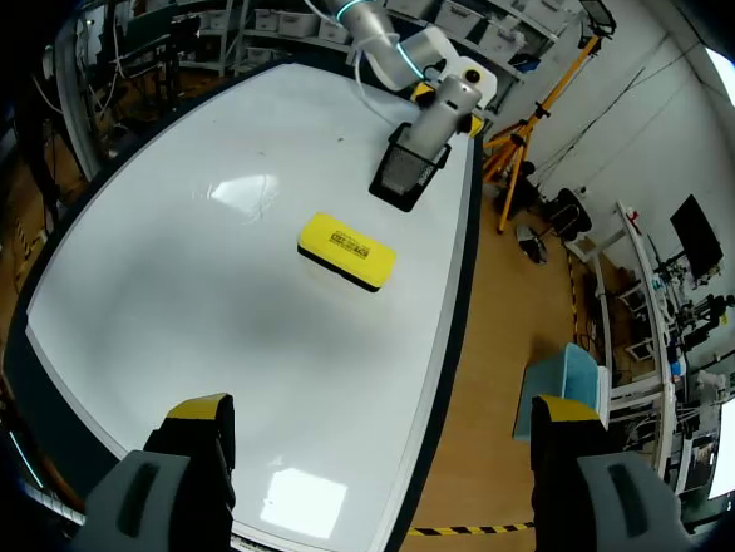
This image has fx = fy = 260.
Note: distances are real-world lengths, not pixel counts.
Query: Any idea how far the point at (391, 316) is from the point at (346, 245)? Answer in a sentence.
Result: The straight-line distance between the point at (391, 316) and the point at (346, 245) is 0.096 m.
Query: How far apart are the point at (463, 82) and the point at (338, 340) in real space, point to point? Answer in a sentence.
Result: The actual distance between the point at (463, 82) and the point at (338, 340) is close to 0.322 m.
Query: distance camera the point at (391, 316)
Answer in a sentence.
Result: The picture puts the point at (391, 316) at a depth of 0.299 m.
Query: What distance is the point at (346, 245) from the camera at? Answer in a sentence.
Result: The point at (346, 245) appears at a camera distance of 0.298 m.
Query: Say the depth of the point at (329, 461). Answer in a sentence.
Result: The point at (329, 461) is at a depth of 0.207 m.
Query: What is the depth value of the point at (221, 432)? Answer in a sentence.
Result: In camera coordinates, the point at (221, 432) has a depth of 0.063 m.
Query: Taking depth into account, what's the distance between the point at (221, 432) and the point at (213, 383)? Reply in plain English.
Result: Straight-line distance, the point at (221, 432) to the point at (213, 383): 0.189 m.
